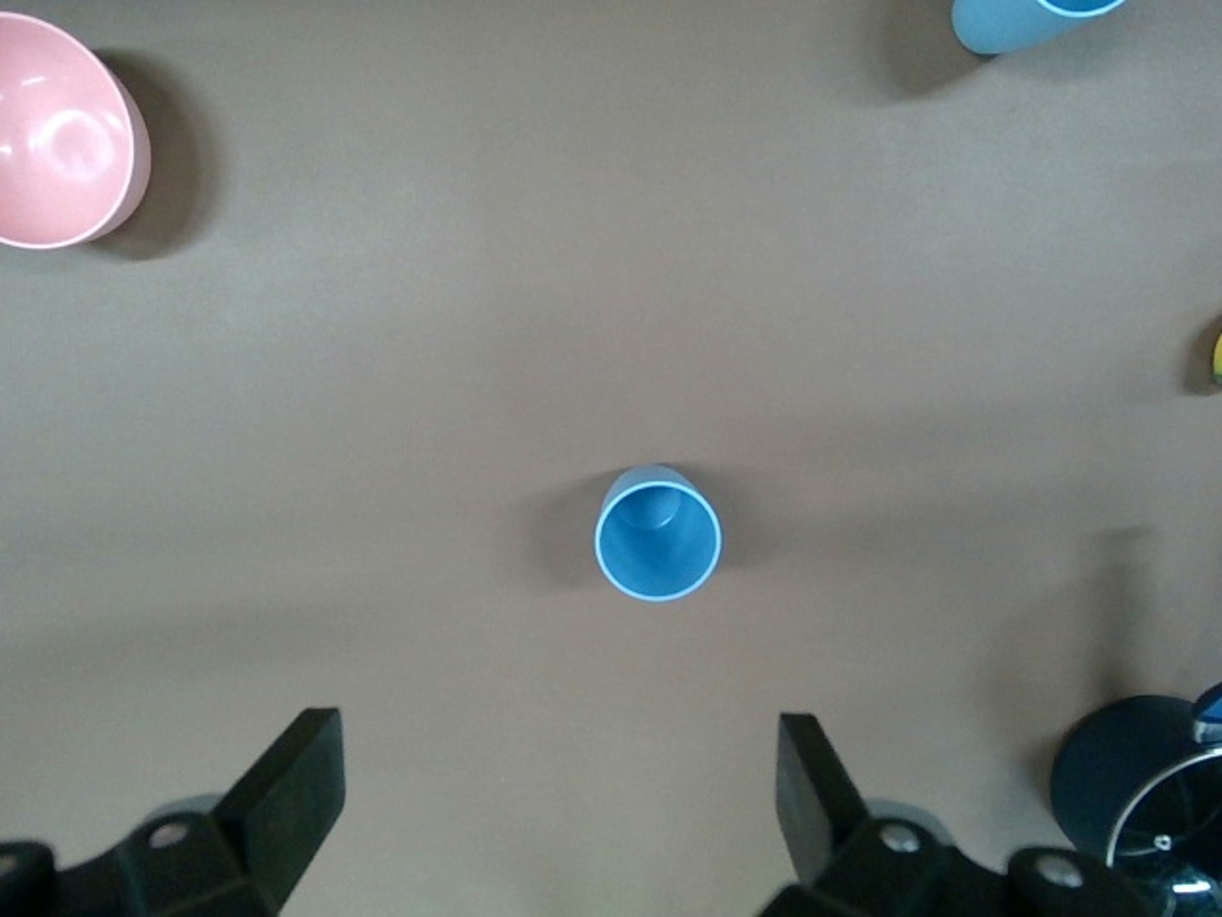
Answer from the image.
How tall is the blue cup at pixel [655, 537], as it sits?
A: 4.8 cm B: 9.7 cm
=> B
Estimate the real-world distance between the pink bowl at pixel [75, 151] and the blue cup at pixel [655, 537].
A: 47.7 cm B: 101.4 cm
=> A
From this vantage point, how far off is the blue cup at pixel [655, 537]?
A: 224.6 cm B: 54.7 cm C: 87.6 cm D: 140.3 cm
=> B
